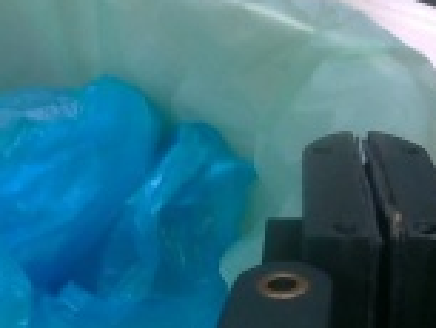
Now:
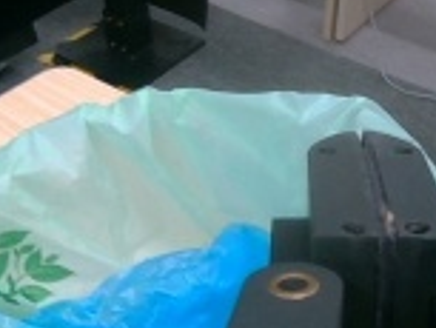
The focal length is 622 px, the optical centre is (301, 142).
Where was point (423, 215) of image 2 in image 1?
on the gripper
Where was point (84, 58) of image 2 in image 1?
out of view
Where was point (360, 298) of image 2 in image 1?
on the gripper
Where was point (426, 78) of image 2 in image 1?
out of view
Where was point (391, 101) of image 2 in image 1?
out of view
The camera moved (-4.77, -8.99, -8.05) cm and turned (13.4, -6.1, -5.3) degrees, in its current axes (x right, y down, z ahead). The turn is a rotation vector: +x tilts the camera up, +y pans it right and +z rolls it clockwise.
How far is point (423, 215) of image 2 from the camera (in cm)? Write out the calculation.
In image 1: it moves with the camera, so can't triangulate
Estimated depth ≈ 8.4 cm
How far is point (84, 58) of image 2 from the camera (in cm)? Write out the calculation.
In image 1: out of view, so can't triangulate
Estimated depth ≈ 164.9 cm
